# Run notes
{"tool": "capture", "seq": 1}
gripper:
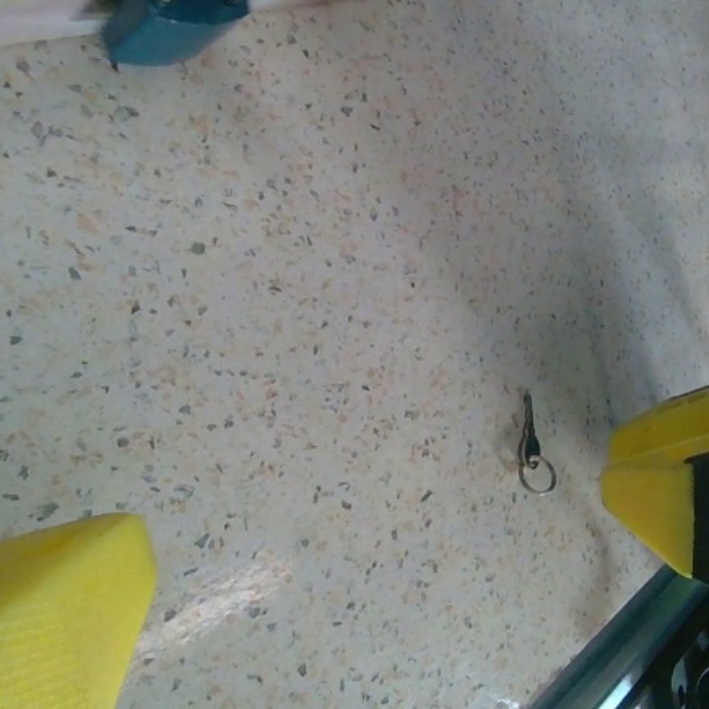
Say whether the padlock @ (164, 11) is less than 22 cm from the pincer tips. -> yes
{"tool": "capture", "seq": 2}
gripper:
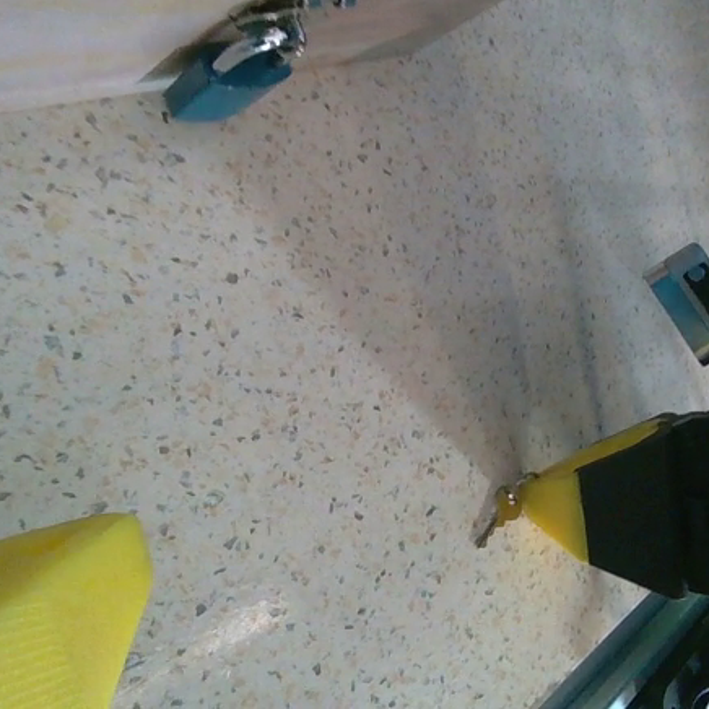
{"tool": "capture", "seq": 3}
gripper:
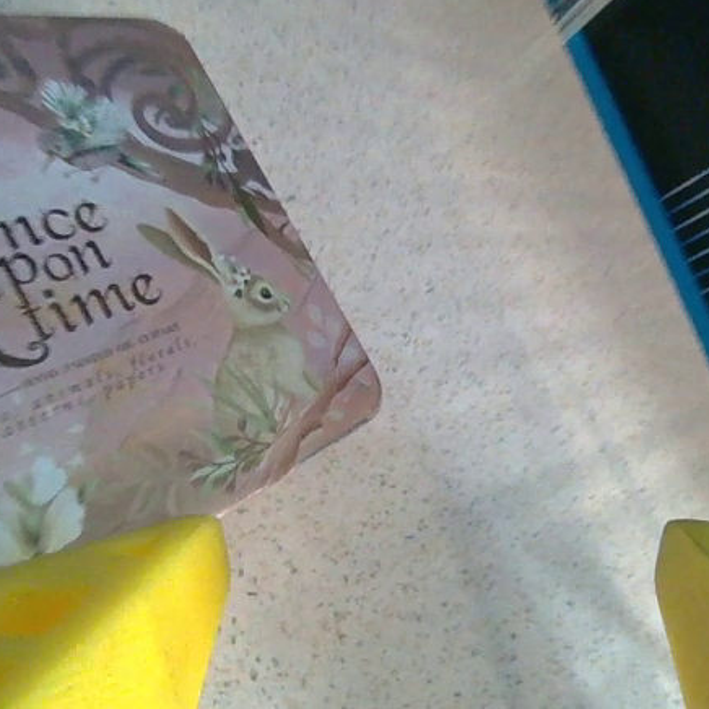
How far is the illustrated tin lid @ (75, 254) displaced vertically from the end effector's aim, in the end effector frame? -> About 0.3 cm up.
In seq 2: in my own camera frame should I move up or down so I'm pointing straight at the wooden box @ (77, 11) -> Nudge it up.
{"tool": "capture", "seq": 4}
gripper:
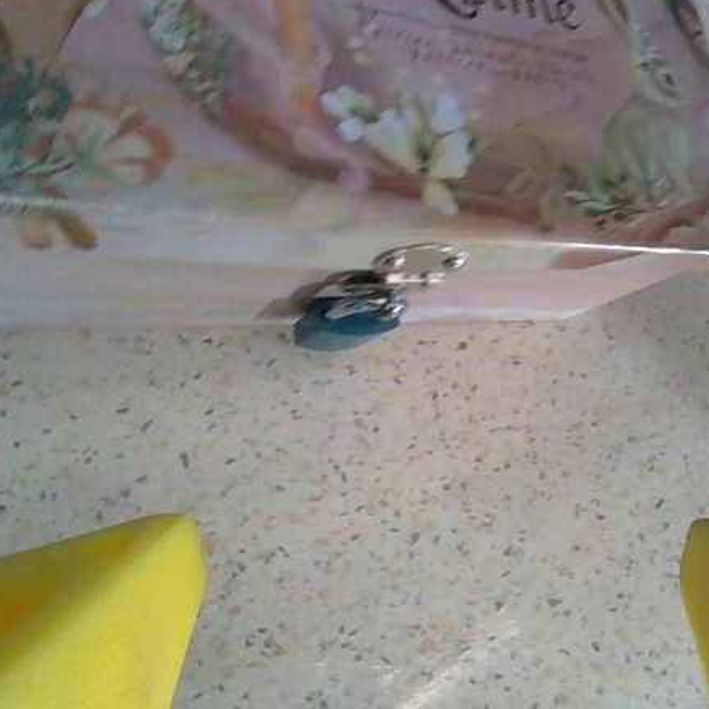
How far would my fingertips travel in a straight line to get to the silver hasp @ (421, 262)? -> It measures 7.2 cm.
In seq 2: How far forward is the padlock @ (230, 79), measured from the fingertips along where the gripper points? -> Approx. 8.9 cm.
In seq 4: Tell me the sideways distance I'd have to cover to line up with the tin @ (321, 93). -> My estimate is 2.6 cm left.
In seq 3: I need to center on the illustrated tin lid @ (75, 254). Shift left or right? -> For the illustrated tin lid @ (75, 254), it's left.
